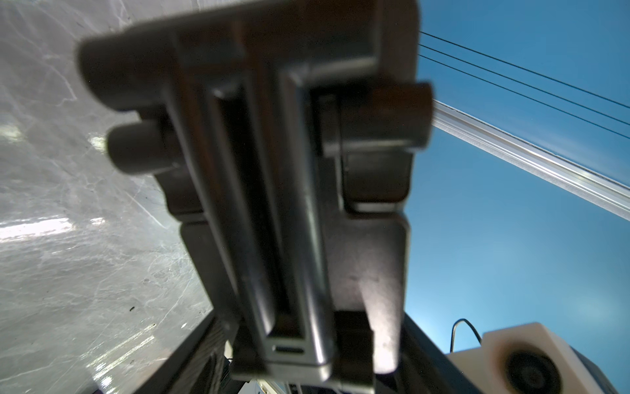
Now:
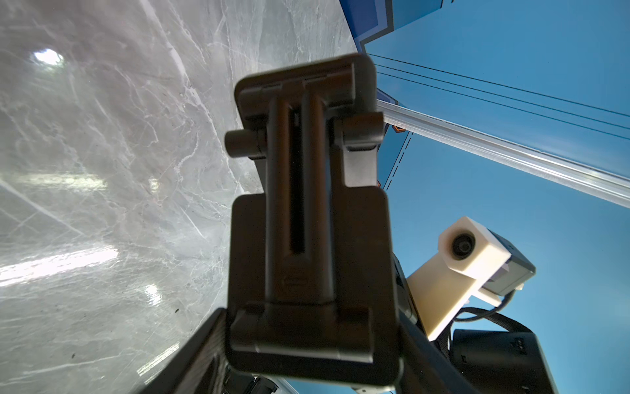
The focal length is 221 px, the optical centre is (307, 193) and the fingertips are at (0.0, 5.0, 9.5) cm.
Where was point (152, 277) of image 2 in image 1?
[89, 277]
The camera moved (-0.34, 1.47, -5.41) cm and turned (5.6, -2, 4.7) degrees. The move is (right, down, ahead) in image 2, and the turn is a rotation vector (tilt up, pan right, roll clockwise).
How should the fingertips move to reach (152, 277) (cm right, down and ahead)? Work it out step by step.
In image 1: (89, 277)
Lens distortion: small
With the camera's turn undone = (89, 277) rotated by (-5.6, 2, -4.7) degrees = (103, 317)
Parallax in x = 103 - 152 = -49 px
Pixels from centre = 103 - 307 = -204 px
Depth = (focal length * move right - pixels from centre * move ahead) / parallax = (221 * (-0.34) - (-204) * (-5.41)) / (-49) = (-75.14 - 1103.64) / (-49) = -1178.78 / (-49) = 24.1 cm
Right of the camera: about -17.0 cm
Down from the camera: about 8.6 cm
Offset = (right, down, depth) - fingertips = (-17.0, 8.6, 24.1) - (0.0, 5.0, 9.5) = (-17.0, 3.6, 14.6) cm
Between the fingers? no
